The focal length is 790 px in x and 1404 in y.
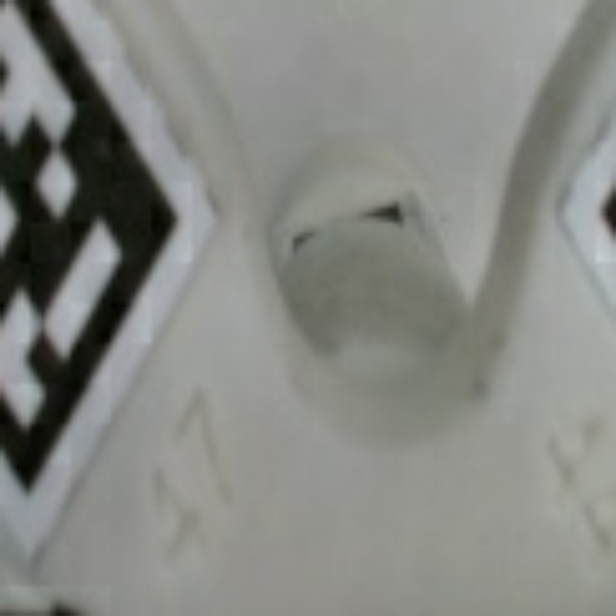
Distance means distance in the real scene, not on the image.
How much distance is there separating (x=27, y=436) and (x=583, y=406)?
4.4 centimetres

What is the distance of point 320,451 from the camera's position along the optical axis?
0.065 meters

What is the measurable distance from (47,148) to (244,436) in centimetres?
2.0

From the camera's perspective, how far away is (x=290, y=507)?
0.066 metres

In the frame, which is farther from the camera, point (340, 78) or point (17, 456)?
point (340, 78)

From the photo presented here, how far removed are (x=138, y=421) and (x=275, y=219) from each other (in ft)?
0.391

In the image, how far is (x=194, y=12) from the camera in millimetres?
179

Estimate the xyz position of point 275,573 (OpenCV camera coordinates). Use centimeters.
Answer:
(-0.3, 1.2, 6.7)

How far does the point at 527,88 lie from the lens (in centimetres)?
17.8

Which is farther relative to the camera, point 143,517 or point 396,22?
point 396,22

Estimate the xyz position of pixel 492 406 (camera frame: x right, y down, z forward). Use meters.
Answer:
(0.015, 0.004, 0.063)

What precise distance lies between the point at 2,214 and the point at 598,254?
45 mm

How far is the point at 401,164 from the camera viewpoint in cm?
18.1

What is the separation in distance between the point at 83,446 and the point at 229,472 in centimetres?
1.2

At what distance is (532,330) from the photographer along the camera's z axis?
61 millimetres

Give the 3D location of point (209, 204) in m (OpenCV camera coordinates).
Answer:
(-0.008, -0.004, 0.061)

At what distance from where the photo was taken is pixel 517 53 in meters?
0.176

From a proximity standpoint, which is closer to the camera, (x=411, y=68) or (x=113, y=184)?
(x=113, y=184)

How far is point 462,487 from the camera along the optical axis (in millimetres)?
64

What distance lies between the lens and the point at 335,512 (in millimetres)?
66
